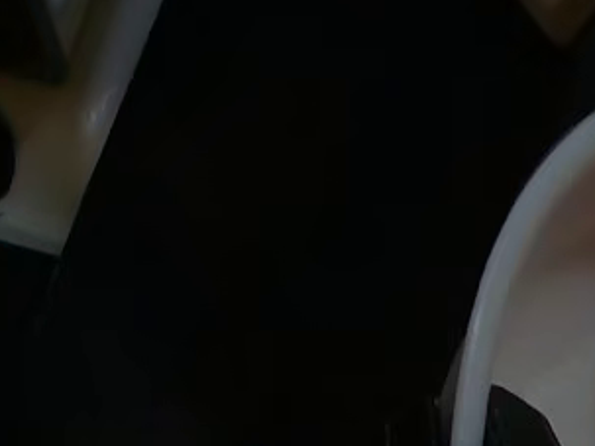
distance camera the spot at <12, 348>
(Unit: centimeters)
63.3
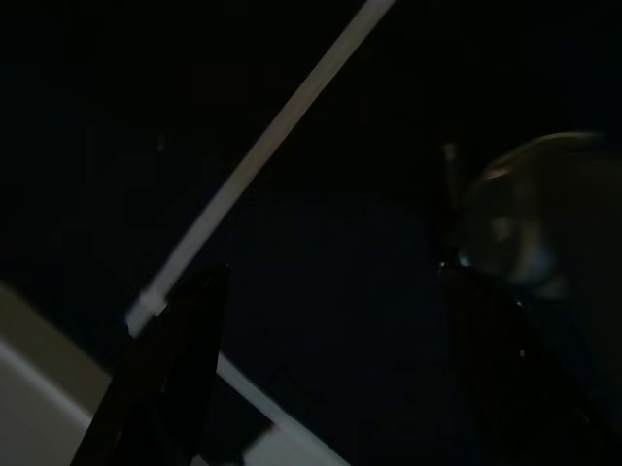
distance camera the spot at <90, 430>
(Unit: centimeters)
6.1
